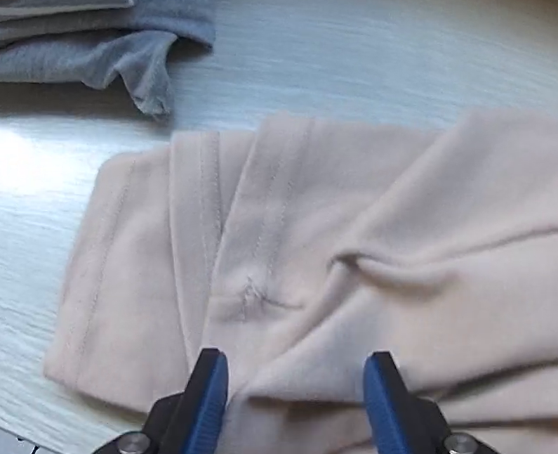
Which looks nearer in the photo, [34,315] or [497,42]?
[34,315]

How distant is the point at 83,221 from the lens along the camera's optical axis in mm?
180

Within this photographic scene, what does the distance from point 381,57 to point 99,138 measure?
162 mm

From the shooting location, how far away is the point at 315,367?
0.128 metres

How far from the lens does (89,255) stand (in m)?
0.172

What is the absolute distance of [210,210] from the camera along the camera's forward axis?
0.172 meters

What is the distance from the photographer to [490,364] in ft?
0.425

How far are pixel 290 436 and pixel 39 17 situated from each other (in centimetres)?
25.0

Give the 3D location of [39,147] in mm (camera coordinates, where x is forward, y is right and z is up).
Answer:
(209, -132, 45)

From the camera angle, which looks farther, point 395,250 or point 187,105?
point 187,105

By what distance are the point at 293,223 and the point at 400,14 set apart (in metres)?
0.173

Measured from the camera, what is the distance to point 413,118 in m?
0.212

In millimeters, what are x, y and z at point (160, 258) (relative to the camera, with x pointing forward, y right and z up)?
(168, -48, -13)

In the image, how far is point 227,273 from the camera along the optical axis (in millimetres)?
158

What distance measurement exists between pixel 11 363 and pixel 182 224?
0.349ft

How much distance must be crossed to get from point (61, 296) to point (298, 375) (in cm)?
11.0

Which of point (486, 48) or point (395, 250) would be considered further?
point (486, 48)

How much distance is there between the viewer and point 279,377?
12.5 cm

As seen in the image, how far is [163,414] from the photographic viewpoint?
0.284ft

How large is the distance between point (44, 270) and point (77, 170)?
54mm

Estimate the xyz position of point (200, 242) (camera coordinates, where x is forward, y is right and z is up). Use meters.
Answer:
(0.167, -0.031, -0.006)
